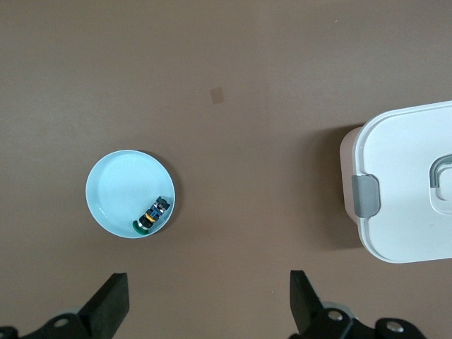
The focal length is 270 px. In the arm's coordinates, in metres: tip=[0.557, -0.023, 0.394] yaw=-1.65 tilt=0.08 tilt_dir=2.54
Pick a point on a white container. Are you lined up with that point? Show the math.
White container: pixel (396, 159)
Going straight down, the gripper lands at: (230, 172)
Gap right in the image ≈ 0.249 m
Gap up in the image ≈ 0.038 m
Image right, in the arm's axes = (cos(yaw), sin(yaw)) = (cos(-1.65), sin(-1.65)) = (-0.079, -0.997)
Image up, in the arm's axes = (-sin(yaw), cos(yaw)) = (0.997, -0.079)
Move = gap right × image right + gap up × image up = 0.249 × (-0.079, -0.997) + 0.038 × (0.997, -0.079) = (0.018, -0.251) m
Goal = tip + move = (0.557, -0.023) + (0.018, -0.251) = (0.575, -0.274) m
Length of the move = √(0.018² + (-0.251)²) = 0.252 m
Lined up (within 0.02 m)? 0.252 ≥ 0.02, so no
